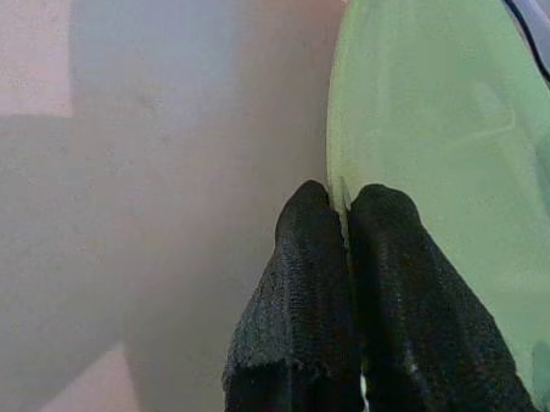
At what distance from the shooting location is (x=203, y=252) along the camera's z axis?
0.112 metres

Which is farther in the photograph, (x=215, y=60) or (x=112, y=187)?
(x=215, y=60)

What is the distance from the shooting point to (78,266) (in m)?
0.095

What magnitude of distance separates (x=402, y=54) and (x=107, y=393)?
12.9cm

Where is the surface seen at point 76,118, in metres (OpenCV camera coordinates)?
(-0.042, -0.019, 0.106)

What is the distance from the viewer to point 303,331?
0.206 ft

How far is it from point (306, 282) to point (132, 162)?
5.9 cm

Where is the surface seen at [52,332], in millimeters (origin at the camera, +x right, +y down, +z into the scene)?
(-38, 22, 88)

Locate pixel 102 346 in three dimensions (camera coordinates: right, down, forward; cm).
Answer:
(-3.1, 2.5, 9.2)

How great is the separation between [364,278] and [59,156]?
66 millimetres

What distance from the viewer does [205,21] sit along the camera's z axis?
149 mm

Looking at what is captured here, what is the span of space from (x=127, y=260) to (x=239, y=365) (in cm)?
4.5

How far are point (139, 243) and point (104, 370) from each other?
2.5cm

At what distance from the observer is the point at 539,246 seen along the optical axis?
20.9 cm

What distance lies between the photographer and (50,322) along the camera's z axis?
8.9cm

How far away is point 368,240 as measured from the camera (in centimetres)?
7.7

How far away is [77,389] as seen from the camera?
87mm

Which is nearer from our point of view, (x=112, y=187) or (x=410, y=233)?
(x=410, y=233)

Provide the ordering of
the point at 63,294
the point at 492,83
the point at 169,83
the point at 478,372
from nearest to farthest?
1. the point at 478,372
2. the point at 63,294
3. the point at 169,83
4. the point at 492,83

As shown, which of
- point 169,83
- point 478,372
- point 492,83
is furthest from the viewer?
point 492,83

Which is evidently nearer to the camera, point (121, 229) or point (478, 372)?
point (478, 372)

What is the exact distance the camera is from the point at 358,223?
0.082m

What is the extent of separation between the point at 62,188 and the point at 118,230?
13 mm
